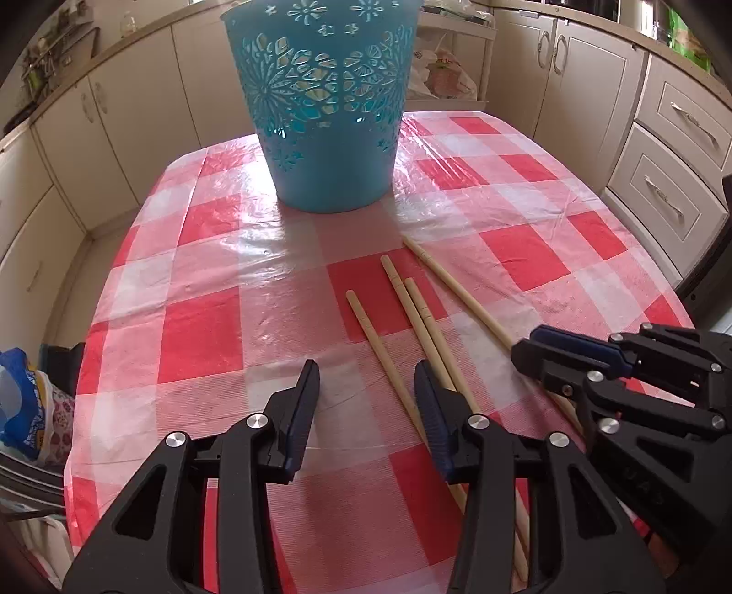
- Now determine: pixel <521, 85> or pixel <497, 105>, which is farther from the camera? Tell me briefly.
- It would be pixel <497, 105>.
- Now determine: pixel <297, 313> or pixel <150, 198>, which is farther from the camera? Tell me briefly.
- It would be pixel <150, 198>.
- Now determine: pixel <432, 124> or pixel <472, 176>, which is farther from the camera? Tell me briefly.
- It would be pixel <432, 124>.
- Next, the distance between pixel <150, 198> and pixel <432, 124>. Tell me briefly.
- They're about 35.2 cm apart.
